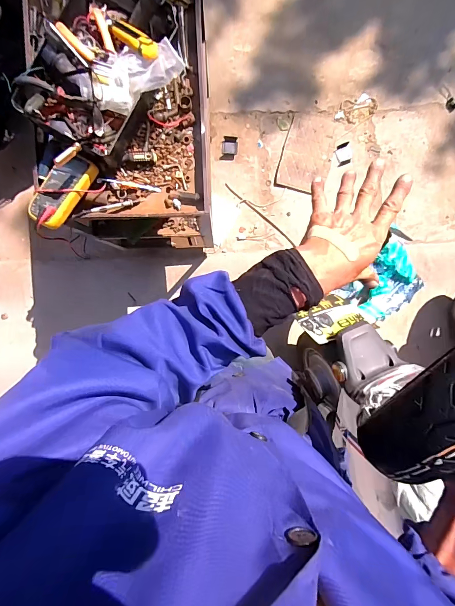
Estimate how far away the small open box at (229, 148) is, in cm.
143.0
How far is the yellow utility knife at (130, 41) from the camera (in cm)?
65.7
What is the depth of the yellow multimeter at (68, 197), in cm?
71.2
